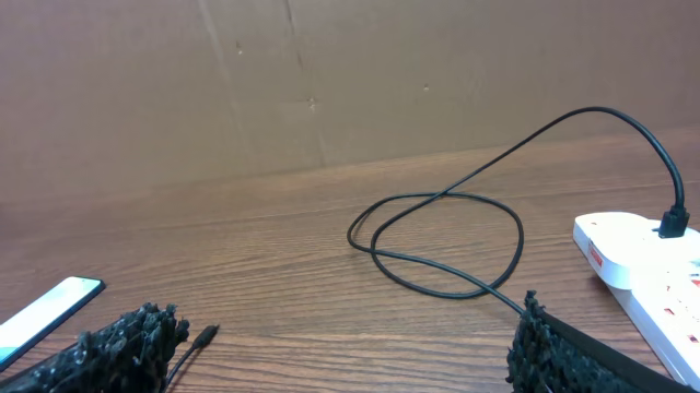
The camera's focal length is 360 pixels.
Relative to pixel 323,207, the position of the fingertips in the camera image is lower.
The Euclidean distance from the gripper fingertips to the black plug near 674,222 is 303 mm.
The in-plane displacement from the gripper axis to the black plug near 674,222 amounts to 247 mm to the right and 59 mm down.
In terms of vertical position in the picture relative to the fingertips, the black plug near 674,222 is further up.
